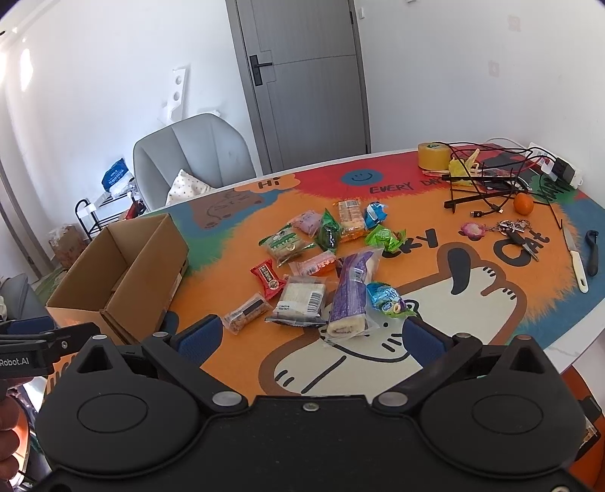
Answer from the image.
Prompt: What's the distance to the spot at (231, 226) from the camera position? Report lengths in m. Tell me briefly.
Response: Relative to the camera, the spot at (231, 226) sits at a depth of 0.527 m.

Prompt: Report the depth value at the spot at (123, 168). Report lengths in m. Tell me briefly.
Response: Measured from the camera, the spot at (123, 168) is 1.775 m away.

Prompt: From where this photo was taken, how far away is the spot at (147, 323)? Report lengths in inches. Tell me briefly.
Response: The z-distance from the camera to the spot at (147, 323) is 12.0 in.

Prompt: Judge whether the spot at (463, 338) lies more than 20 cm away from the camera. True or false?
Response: False.

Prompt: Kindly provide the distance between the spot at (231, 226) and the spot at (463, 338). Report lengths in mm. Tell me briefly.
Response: Measured point to point, the spot at (231, 226) and the spot at (463, 338) are 493 mm apart.

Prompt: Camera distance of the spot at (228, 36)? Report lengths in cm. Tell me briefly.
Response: The spot at (228, 36) has a depth from the camera of 145.2 cm.

